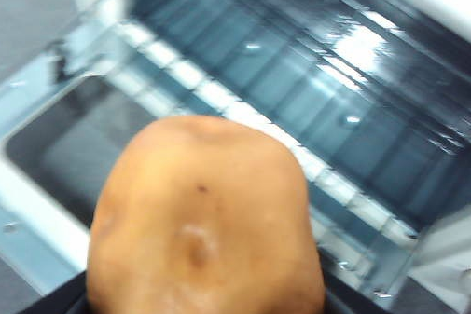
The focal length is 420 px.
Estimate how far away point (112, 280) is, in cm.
8.9
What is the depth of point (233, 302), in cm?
8.2
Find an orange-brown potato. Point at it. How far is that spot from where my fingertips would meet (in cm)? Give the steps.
Where the fingertips would meet: pixel (211, 269), depth ~ 13.4 cm
Orange-brown potato: pixel (205, 283), depth ~ 8.2 cm
Ahead = object depth - fingertip depth = 8.2 - 13.4 = -5.2 cm
Right of the fingertips ~ -0.1 cm
Down from the fingertips ~ -0.7 cm
Distance = sqrt(ahead**2 + right**2 + down**2) = sqrt((-5.2)**2 + (-0.1)**2 + (-0.7)**2) = 5.2 cm
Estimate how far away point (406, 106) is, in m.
0.307
